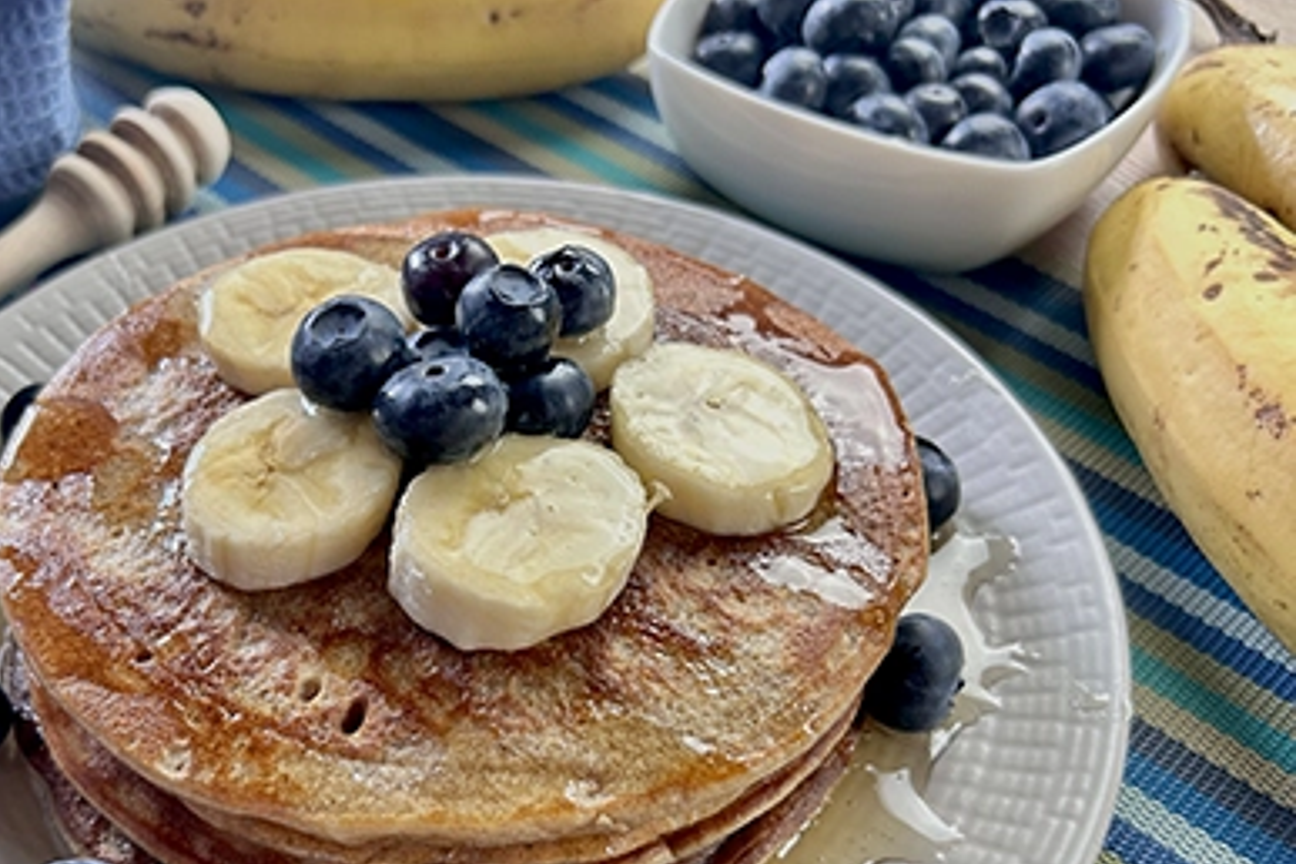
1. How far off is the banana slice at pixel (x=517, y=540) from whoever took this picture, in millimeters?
262
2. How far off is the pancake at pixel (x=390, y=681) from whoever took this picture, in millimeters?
266
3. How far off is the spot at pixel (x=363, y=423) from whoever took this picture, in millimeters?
275
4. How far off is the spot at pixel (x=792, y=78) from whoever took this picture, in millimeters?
370
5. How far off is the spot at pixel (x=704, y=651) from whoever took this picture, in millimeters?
269
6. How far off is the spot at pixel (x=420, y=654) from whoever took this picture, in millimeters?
267
